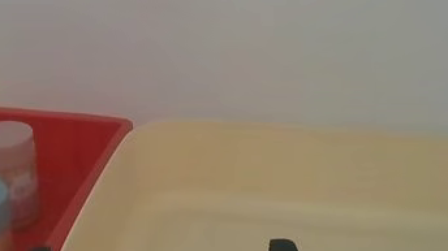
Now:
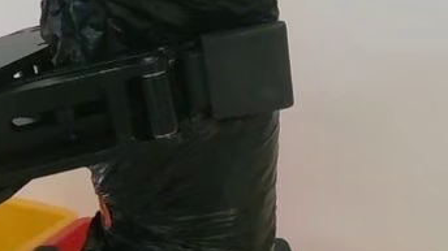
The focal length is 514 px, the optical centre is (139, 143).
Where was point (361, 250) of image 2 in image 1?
[197, 107]
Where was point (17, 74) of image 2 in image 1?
moved
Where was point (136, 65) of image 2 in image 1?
moved
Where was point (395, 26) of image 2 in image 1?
out of view
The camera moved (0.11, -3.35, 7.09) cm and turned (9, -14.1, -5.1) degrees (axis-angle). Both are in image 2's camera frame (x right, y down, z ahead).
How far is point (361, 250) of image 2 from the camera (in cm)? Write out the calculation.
Same point in image 1: (197, 107)
Lens distortion: small
Without the rotation = (197, 107) rotated by (-9, 14.1, 5.1) degrees = (331, 200)
Shift in y = 200 - 250 = -50 px
Pixels from centre = 200 - 143 = 57 px
Depth = (focal length * move down - pixels from centre * move ahead) / shift = (514 * (-3.35) - 57 * 7.09) / (-50) = (-1721.9 - 404.13) / (-50) = -2126.03 / (-50) = 42.5 cm
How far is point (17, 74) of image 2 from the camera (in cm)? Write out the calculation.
Same point in image 1: it moved, so can't triangulate
Estimated depth ~ 11.4 cm
